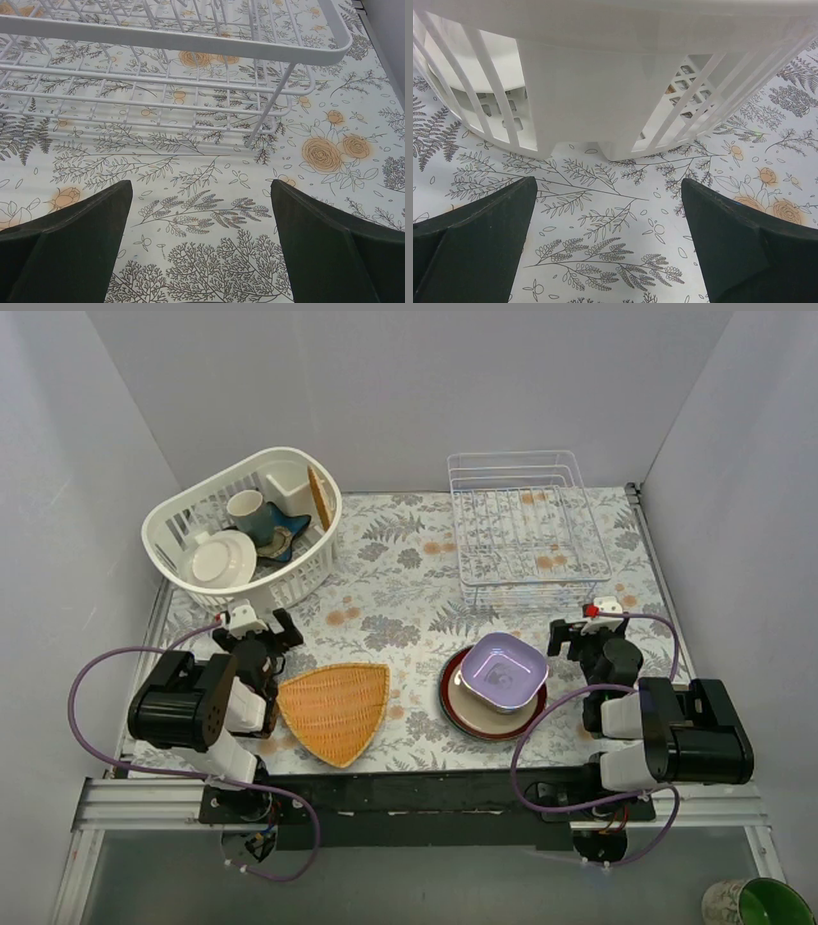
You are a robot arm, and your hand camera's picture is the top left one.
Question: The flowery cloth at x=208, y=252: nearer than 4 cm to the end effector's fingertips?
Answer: No.

